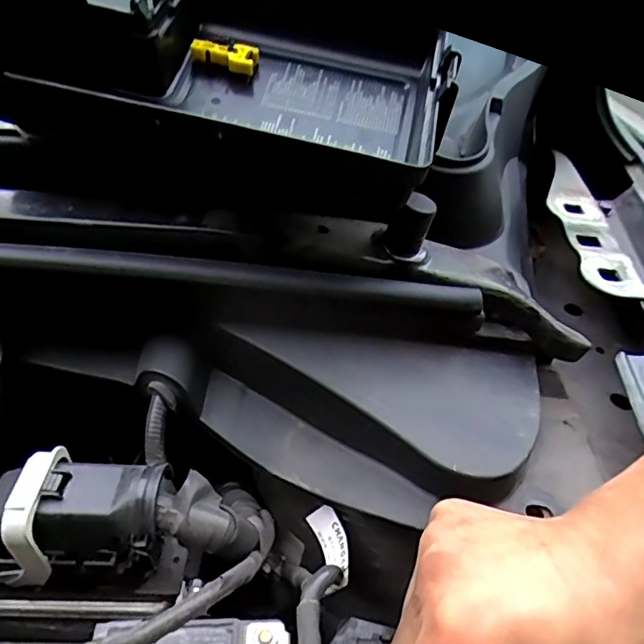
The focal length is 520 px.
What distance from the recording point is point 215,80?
33.6 centimetres

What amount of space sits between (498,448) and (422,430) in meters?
0.042

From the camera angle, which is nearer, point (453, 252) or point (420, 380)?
point (420, 380)

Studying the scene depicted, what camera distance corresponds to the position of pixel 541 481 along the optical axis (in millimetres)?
300

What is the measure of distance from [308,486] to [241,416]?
0.059 metres

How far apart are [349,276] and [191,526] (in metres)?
0.152

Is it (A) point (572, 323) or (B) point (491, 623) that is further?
(A) point (572, 323)

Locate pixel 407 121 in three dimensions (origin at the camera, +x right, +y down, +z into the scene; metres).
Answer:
(0.052, -0.121, 0.315)

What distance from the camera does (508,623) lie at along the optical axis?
0.608 ft

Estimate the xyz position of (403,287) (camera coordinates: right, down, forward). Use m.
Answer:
(0.046, -0.020, 0.298)

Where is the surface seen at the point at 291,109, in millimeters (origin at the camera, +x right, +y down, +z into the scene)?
(-19, -130, 322)

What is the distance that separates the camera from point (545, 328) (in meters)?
0.314

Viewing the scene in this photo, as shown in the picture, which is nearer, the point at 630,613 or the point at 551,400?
the point at 630,613

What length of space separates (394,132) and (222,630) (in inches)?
11.04

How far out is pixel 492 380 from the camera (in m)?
0.310

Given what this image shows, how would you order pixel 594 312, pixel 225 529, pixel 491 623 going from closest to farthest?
pixel 491 623
pixel 225 529
pixel 594 312

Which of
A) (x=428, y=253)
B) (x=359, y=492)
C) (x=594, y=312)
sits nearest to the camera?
(x=359, y=492)

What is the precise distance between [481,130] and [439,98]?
129mm

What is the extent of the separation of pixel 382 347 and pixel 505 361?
8.0 centimetres

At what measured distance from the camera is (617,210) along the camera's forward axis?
43.1 centimetres

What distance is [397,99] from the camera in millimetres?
332

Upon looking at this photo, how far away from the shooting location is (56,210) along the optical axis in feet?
0.886

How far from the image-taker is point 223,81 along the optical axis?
1.104ft
